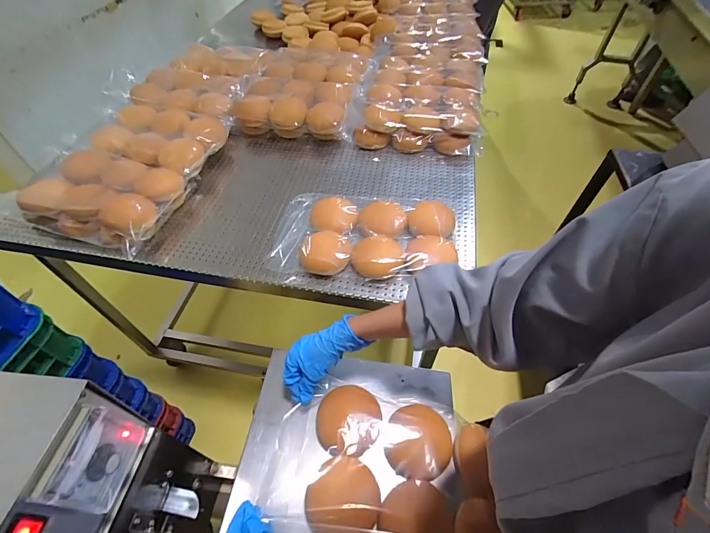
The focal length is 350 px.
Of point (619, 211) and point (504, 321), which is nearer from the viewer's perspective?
point (619, 211)

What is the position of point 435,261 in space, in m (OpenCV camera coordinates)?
(0.144, -0.010, 0.628)

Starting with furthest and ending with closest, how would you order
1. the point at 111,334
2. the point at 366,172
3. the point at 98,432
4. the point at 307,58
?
the point at 111,334 → the point at 307,58 → the point at 366,172 → the point at 98,432

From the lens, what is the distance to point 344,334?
0.485m

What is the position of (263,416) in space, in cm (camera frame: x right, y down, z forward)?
(-14.4, 23.4, 54.6)

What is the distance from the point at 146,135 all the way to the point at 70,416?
71.9cm

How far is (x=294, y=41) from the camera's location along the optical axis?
125.7cm

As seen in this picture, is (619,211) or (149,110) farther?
(149,110)

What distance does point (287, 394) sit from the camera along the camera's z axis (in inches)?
22.06

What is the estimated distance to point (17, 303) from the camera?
619 millimetres

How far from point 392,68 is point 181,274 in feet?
2.631

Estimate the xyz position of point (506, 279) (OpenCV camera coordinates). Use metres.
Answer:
(0.157, 0.014, 0.363)

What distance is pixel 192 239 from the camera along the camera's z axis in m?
0.717

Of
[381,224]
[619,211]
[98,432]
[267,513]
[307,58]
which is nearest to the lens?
[619,211]

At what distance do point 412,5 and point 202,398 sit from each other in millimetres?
1719

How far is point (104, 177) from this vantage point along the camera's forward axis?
0.775 m

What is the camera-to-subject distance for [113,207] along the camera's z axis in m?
0.669

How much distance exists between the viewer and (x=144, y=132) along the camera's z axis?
2.794 ft

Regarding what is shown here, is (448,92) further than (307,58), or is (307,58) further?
(307,58)

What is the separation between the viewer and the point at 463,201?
76.1 cm

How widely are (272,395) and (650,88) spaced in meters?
2.801

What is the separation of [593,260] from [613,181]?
788 millimetres

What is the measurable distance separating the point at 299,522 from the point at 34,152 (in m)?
1.721
